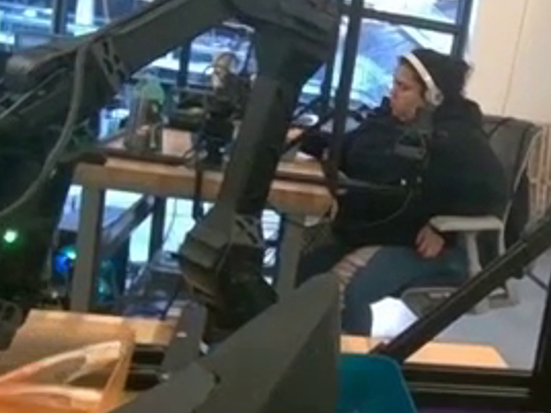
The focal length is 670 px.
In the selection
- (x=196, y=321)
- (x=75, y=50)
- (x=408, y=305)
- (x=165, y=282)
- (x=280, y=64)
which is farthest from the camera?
(x=165, y=282)

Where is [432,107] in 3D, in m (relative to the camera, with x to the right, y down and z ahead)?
(0.503, -0.316, 2.076)

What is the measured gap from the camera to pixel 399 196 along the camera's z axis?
2.063 metres

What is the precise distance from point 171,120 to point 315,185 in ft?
1.667

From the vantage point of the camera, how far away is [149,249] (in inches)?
113.97

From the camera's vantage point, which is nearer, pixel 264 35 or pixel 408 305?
pixel 264 35

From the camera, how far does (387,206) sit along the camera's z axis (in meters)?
2.071

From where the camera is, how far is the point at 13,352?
2.337 feet

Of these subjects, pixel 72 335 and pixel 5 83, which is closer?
pixel 5 83

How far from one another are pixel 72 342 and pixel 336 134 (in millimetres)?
1542

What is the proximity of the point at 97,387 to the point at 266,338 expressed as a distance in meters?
0.627

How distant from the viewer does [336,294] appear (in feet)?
0.318

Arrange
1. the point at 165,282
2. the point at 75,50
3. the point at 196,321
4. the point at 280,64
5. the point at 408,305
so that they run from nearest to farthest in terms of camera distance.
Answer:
the point at 75,50, the point at 280,64, the point at 196,321, the point at 408,305, the point at 165,282

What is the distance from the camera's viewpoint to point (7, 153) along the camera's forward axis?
56.5 centimetres

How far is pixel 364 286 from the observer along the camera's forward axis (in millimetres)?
2099

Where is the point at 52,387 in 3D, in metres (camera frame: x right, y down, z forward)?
(-0.195, 0.162, 0.650)

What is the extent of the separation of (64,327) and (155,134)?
4.872 ft

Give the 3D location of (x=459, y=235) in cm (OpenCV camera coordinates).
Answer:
(59.2, 9.3, 208.5)

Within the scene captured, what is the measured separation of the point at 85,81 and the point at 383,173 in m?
1.567

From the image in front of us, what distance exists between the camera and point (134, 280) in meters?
2.782

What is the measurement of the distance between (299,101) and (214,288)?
0.214 m

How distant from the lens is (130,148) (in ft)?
7.133
